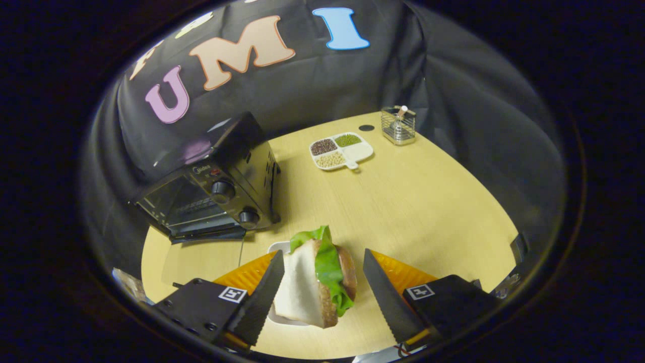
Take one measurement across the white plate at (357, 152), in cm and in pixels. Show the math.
Real size ≈ 15.2 cm
Edges: (312, 160), (370, 145)
Apparent size = √((370 − 312)² + (160 − 145)²) = 60 px
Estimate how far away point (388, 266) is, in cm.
10.5
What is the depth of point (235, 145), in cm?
21.7
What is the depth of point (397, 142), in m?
0.376
